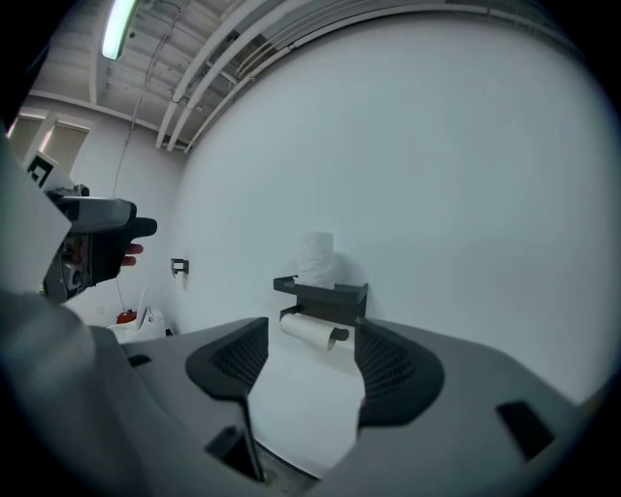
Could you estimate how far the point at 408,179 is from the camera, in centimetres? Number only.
24.3

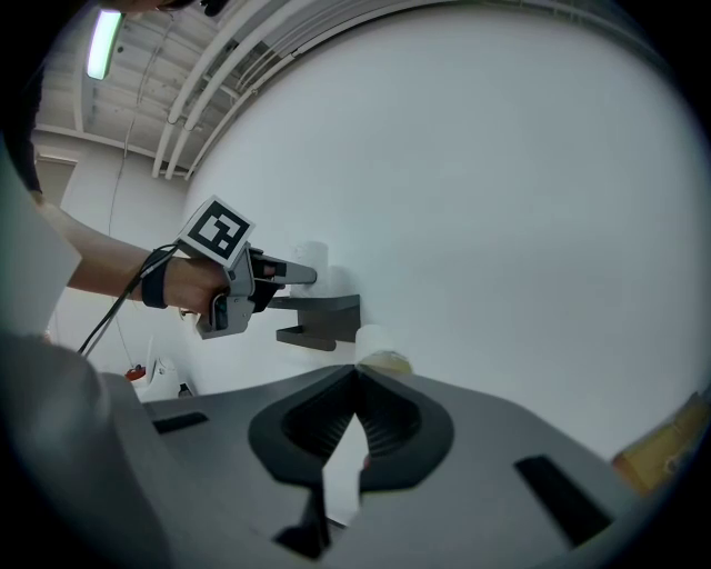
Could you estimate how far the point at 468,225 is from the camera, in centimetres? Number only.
23.3

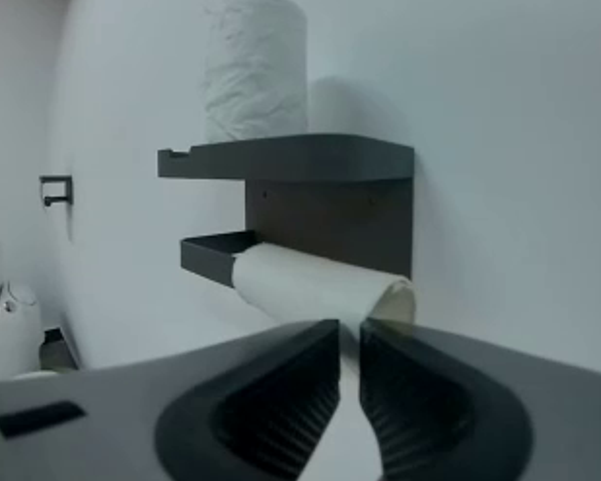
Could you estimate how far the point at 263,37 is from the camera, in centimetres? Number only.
14.3

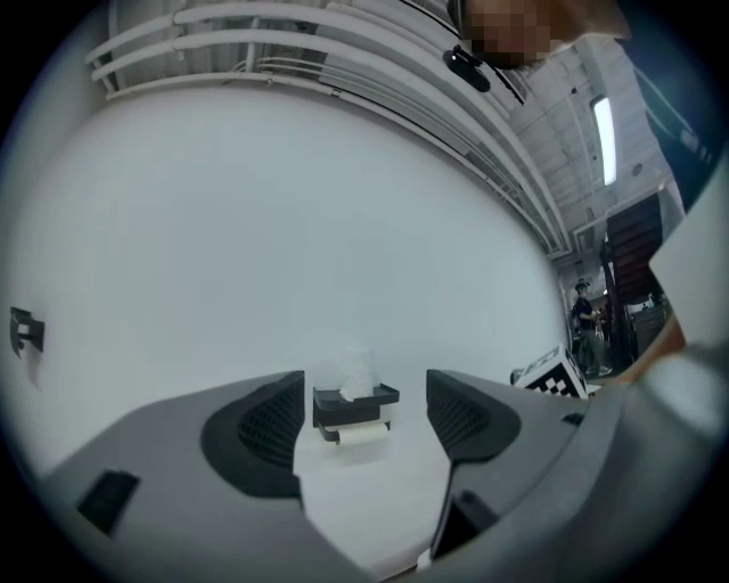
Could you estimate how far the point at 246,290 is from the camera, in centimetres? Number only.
32.9

